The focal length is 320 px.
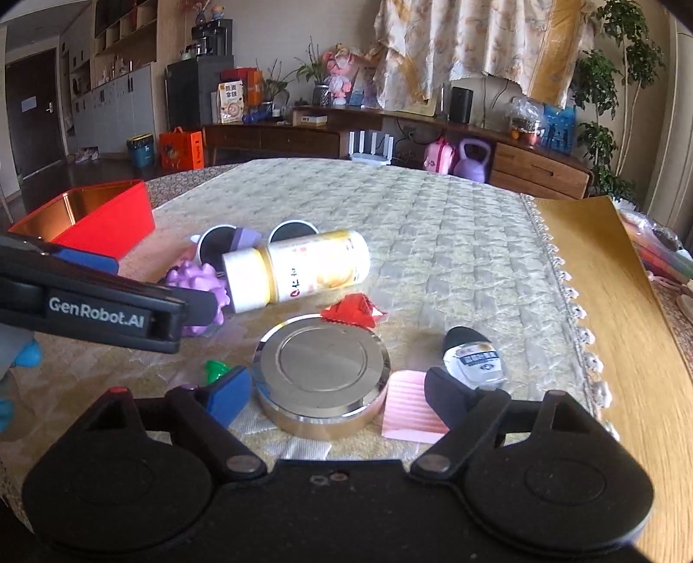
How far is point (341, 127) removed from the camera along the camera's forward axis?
5.665ft

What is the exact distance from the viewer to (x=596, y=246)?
14.77 inches

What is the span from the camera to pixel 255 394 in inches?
6.83

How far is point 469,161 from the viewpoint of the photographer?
56.06 inches

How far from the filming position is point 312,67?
5.454 ft

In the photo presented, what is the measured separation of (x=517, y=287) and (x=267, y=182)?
1.242 ft

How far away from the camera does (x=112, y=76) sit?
2.443m

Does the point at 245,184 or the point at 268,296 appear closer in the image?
the point at 268,296

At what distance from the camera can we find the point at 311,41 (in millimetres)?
1645

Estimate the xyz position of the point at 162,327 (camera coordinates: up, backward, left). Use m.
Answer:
(-0.012, -0.109, 0.067)

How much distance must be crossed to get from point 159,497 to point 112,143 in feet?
13.261

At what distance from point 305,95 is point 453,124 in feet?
3.418

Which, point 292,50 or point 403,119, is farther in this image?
point 292,50

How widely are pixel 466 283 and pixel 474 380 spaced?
0.401 feet

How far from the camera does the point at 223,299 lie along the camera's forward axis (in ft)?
0.648

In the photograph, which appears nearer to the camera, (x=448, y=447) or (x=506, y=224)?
(x=448, y=447)

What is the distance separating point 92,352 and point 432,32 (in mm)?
1911

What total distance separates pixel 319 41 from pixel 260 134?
761mm

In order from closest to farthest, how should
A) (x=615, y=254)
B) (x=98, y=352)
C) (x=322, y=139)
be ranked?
1. (x=98, y=352)
2. (x=615, y=254)
3. (x=322, y=139)

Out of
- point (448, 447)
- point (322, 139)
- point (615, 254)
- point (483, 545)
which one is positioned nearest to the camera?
point (483, 545)

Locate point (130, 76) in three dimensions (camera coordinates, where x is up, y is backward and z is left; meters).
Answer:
(2.107, -2.049, 2.010)

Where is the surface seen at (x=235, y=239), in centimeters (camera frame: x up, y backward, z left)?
(4.4, -24.2, 8.2)

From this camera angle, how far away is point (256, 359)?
171 mm
